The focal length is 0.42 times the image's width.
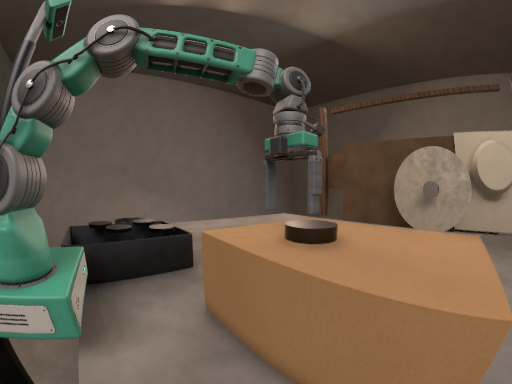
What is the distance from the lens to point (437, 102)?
8.386ft

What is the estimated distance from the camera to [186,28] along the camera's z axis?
2025 mm

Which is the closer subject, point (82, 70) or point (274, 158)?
point (82, 70)

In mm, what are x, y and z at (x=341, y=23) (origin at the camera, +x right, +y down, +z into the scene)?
(1002, -1975, 1858)

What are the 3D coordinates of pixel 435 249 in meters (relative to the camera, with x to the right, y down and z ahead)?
(0.298, 0.095, 0.263)

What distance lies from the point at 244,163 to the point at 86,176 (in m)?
2.994

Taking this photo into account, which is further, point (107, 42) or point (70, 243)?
point (70, 243)

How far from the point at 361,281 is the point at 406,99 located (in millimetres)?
2102

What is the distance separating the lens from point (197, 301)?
0.500 m

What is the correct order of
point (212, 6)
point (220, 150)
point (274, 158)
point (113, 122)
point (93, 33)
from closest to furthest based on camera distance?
point (93, 33)
point (274, 158)
point (212, 6)
point (113, 122)
point (220, 150)

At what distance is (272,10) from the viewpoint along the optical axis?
177.7 centimetres

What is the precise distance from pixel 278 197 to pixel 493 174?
439.1 centimetres

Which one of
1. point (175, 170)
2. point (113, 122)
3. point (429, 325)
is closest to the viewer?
point (429, 325)

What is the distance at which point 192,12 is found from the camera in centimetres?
174.8

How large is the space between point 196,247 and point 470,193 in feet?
5.564

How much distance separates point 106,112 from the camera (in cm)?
270.6

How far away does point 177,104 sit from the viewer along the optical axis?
346.7cm

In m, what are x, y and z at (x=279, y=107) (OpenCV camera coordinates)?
(0.049, -0.177, 0.428)

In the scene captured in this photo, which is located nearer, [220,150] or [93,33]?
[93,33]

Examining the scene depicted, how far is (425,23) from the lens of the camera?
139.6 centimetres

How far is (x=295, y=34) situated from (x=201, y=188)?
293.4 cm

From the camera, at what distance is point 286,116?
40.5cm

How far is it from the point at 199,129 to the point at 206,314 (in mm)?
3735
